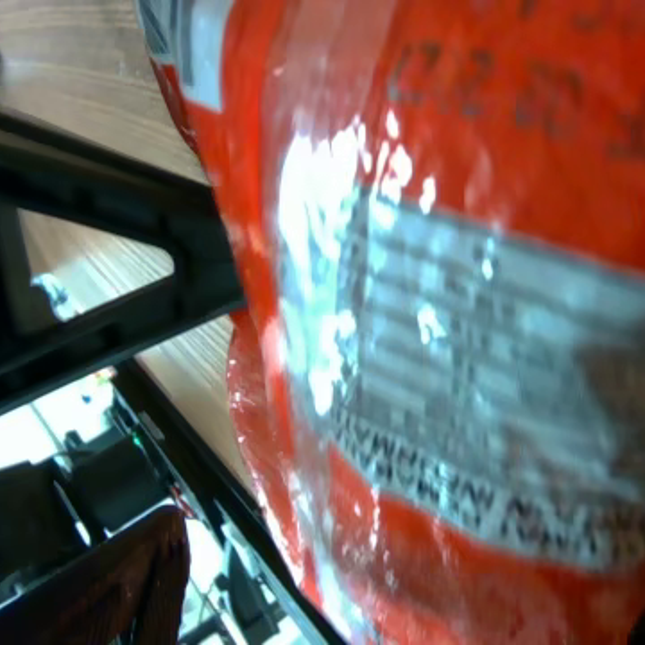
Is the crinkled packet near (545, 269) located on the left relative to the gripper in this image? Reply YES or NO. NO.
